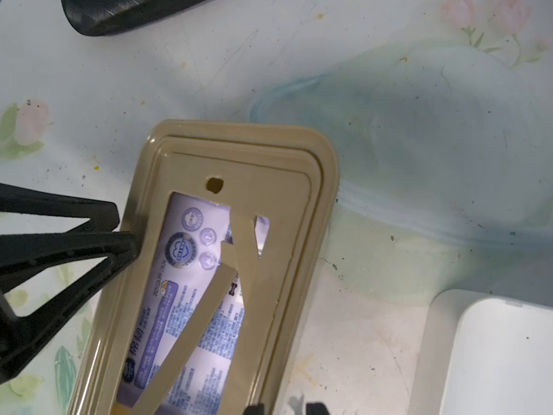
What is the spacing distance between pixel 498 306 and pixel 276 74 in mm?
246

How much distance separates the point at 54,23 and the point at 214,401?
38.3 centimetres

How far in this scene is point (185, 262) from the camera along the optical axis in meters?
0.186

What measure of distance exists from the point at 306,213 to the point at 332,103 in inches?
6.42

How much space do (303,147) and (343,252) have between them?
0.419 ft

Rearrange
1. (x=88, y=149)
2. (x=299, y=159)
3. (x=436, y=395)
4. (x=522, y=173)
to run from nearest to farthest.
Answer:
(x=299, y=159)
(x=436, y=395)
(x=522, y=173)
(x=88, y=149)

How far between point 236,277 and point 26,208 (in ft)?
0.364

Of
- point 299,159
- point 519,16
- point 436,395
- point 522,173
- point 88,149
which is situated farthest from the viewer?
point 88,149

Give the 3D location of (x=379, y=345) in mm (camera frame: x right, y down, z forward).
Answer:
(80, 100, 231)

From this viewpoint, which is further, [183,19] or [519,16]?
[183,19]

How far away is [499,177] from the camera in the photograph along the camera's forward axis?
0.237 metres

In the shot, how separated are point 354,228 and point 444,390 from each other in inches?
4.72

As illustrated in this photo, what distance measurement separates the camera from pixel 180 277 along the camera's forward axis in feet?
0.610

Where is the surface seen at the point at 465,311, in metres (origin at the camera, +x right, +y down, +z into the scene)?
(0.107, 0.056, 0.171)

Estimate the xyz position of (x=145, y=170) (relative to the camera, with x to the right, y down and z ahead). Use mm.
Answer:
(-78, -20, 188)

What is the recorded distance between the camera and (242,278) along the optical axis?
0.148 meters

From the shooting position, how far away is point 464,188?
0.787 feet

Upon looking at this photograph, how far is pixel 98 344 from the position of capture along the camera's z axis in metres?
0.177

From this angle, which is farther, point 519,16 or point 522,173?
point 519,16

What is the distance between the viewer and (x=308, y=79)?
10.96 inches

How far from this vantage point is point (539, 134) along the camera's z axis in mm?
237

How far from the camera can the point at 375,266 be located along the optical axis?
0.793 feet

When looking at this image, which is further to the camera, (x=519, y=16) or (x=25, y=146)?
(x=25, y=146)
